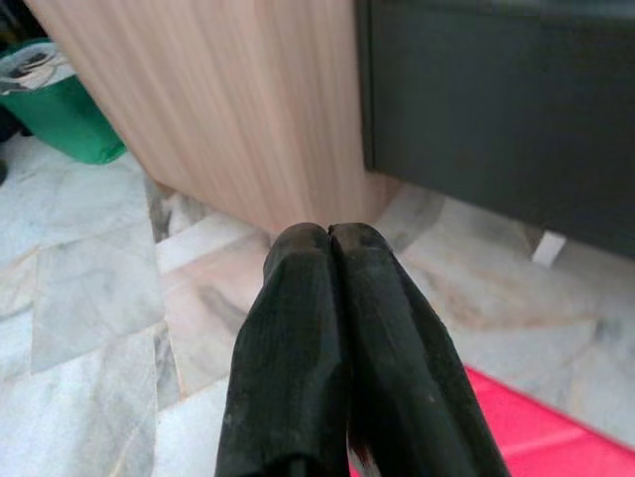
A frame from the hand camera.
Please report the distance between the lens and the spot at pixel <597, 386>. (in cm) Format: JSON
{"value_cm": 70.0}
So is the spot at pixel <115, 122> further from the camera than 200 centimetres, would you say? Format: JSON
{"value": false}
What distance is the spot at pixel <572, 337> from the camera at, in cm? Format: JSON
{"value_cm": 75.8}
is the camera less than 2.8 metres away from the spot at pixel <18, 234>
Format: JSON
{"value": true}
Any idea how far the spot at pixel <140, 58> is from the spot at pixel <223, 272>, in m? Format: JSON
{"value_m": 0.496}
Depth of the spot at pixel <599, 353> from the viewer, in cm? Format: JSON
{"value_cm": 73.4}
